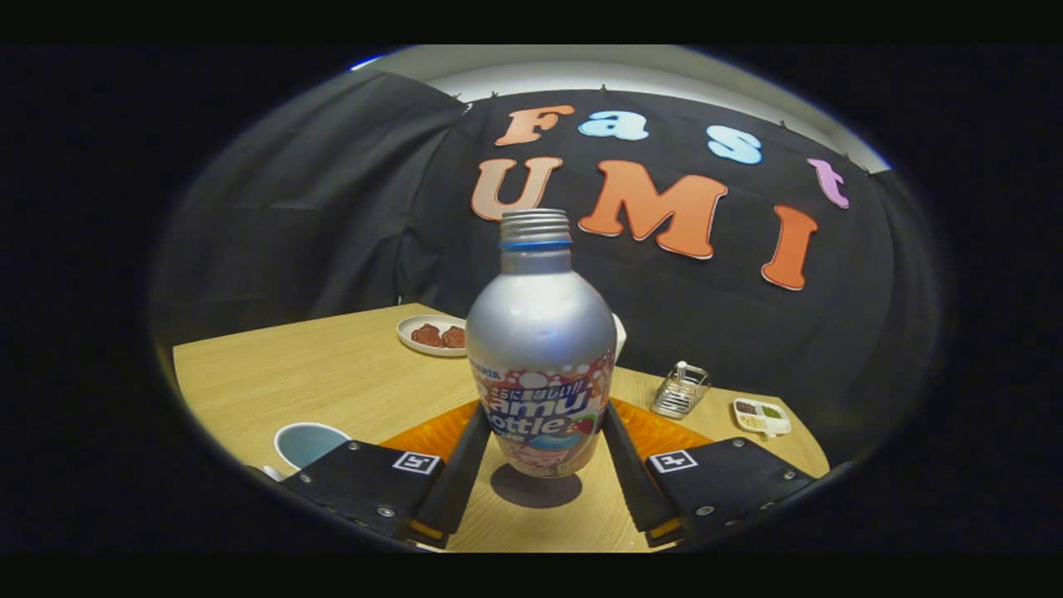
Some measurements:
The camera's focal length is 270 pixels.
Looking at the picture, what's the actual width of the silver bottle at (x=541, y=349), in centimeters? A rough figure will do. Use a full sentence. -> In reality, the silver bottle at (x=541, y=349) is 6 cm wide.
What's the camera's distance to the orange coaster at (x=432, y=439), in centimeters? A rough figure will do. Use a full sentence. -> From the viewpoint of this photo, the orange coaster at (x=432, y=439) is 10 cm away.
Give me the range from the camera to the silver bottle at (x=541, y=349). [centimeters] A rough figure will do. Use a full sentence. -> The camera is separated from the silver bottle at (x=541, y=349) by 9 cm.
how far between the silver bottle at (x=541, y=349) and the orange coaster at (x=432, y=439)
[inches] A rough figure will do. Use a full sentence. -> Going straight from the silver bottle at (x=541, y=349) to the orange coaster at (x=432, y=439) covers 3 in.
